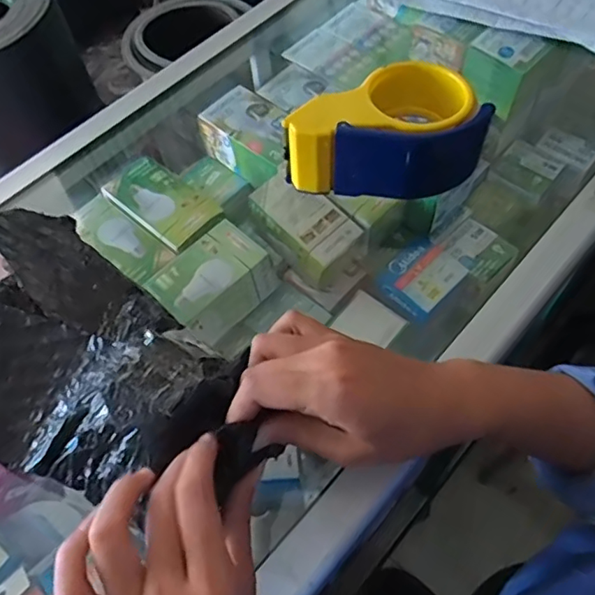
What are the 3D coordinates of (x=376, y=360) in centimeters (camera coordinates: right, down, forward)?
(4.0, 3.2, 28.3)

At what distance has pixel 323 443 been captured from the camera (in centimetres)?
27.7

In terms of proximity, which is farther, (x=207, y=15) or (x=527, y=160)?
(x=207, y=15)

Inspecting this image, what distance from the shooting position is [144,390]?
0.908ft

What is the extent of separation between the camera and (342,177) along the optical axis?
410mm

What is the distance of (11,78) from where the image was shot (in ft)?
2.465

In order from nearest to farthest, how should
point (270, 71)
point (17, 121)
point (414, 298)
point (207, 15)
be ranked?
point (414, 298) → point (270, 71) → point (207, 15) → point (17, 121)

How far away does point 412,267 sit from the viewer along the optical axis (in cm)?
51.9

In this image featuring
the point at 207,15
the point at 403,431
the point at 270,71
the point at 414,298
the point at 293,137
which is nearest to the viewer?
the point at 403,431

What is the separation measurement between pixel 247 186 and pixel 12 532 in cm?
38.4

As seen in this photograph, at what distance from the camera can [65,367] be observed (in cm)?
30.1

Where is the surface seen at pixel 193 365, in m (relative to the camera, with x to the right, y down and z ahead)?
(-0.053, 0.035, 0.283)

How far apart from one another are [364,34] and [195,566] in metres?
0.593

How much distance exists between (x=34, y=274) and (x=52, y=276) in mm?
10

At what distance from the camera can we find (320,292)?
54.0 cm

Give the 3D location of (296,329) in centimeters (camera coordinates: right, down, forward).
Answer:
(-0.1, 1.7, 30.4)

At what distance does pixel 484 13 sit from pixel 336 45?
0.544ft

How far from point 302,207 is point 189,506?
33.0 centimetres

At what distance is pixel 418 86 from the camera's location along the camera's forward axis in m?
0.422

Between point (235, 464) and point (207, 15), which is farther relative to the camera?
point (207, 15)

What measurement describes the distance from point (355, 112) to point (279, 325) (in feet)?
0.574

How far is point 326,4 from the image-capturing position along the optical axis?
69.6 centimetres
